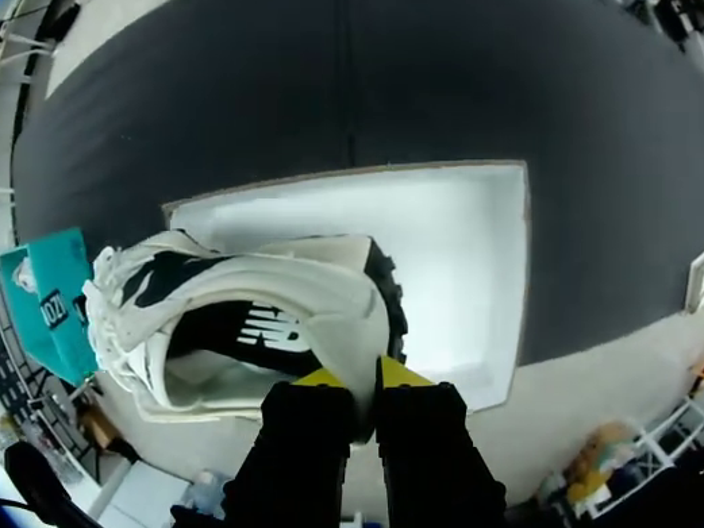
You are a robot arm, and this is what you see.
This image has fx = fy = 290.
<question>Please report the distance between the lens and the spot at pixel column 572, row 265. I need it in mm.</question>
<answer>341 mm from the camera.</answer>
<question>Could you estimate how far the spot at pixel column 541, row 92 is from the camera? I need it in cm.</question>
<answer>Depth: 27.8 cm.</answer>
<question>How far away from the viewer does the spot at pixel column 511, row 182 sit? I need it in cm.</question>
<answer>23.2 cm from the camera.</answer>
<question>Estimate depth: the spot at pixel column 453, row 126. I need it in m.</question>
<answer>About 0.308 m from the camera.</answer>
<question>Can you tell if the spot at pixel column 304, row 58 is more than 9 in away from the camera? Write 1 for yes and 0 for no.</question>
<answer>1</answer>
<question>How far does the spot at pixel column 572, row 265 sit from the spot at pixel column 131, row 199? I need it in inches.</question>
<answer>~28.2 in</answer>
